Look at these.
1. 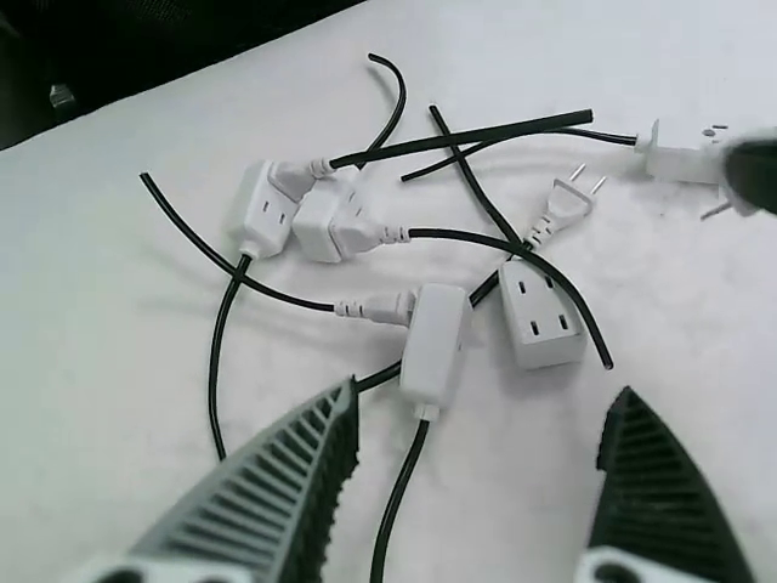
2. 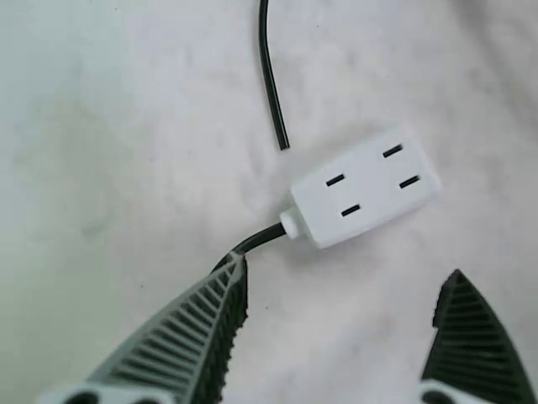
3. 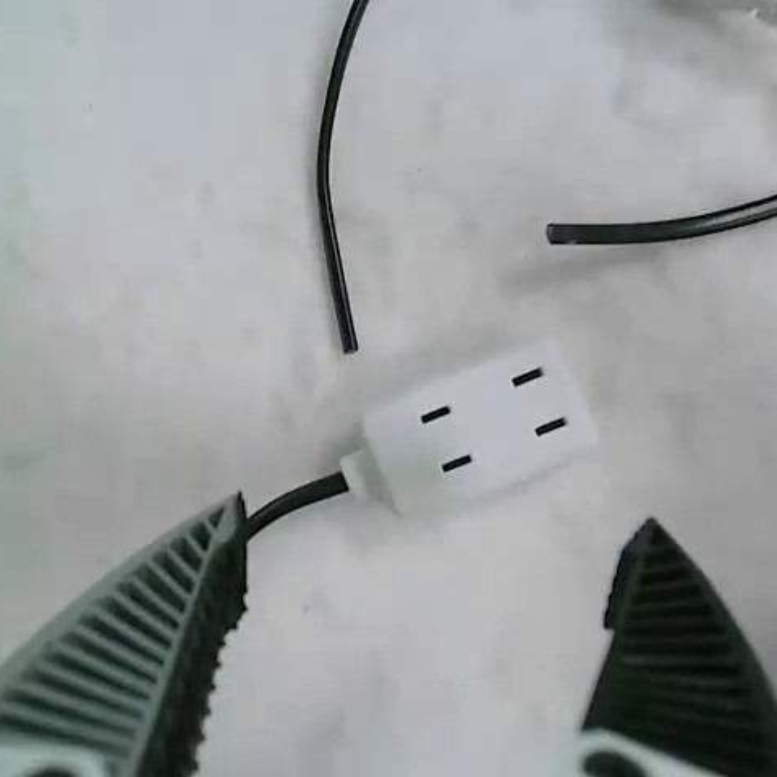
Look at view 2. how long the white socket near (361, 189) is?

It's about 0.046 m long.

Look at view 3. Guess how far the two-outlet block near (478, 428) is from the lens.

The camera is 0.162 m from the two-outlet block near (478, 428).

